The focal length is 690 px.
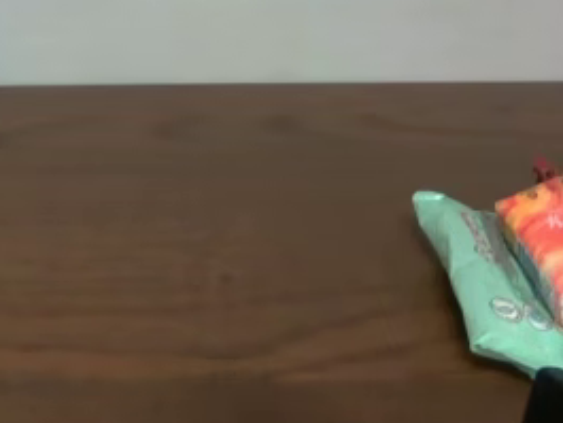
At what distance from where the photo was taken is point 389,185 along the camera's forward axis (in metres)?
0.491

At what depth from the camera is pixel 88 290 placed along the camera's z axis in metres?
0.370

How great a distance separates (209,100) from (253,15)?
81 millimetres

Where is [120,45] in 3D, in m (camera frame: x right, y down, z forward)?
(-0.140, -0.143, 0.577)

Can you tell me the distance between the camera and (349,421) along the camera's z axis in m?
0.317

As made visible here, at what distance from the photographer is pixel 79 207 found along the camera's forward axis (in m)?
0.437

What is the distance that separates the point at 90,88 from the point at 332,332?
1.147ft

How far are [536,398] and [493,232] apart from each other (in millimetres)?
300

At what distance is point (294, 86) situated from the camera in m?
0.628

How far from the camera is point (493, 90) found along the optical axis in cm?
64.8

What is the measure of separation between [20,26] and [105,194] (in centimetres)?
20.2

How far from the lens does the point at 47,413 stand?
11.77 inches

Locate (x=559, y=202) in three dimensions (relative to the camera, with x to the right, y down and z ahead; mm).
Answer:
(136, -5, 372)

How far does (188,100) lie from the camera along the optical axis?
0.587m

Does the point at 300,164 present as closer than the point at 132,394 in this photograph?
No

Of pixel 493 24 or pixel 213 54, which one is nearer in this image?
pixel 213 54

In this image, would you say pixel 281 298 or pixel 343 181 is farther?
pixel 343 181

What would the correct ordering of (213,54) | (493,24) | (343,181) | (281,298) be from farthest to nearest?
(493,24) > (213,54) > (343,181) > (281,298)

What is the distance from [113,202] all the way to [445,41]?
0.349 meters

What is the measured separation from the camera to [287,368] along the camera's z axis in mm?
338

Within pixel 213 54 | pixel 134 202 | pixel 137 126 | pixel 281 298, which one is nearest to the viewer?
pixel 281 298

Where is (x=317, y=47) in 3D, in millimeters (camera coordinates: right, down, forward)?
(29, -144, 616)

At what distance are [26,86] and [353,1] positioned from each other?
29.5 cm
